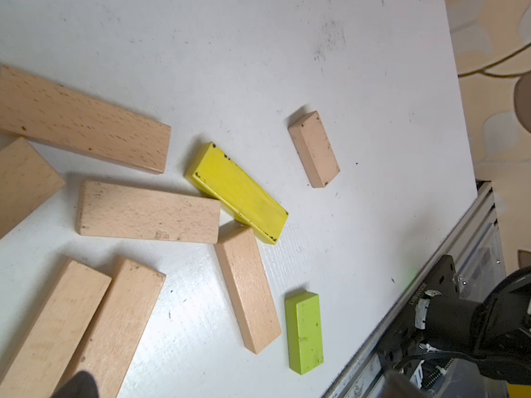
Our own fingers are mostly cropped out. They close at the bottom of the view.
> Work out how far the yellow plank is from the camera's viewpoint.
~23 cm
